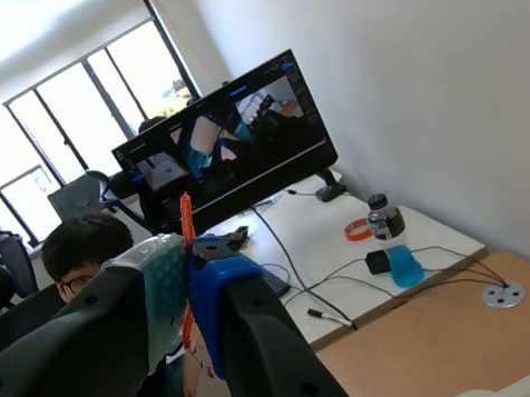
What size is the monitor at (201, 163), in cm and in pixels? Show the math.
True size ≈ 60.9 cm
Edges: (139, 196), (314, 105)
Size in the image = √((314 - 139)² + (196 - 105)²) = 197 px
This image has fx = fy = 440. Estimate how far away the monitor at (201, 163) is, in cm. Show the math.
Depth = focal length × true size / size in the image = 440 × 60.9 / 197 = 136.0 cm
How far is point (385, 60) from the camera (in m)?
1.01
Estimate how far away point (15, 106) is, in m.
3.15
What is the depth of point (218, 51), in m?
2.69
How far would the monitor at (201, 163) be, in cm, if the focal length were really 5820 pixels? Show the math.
Depth = focal length × true size / size in the image = 5820 × 60.9 / 197 = 1799.2 cm
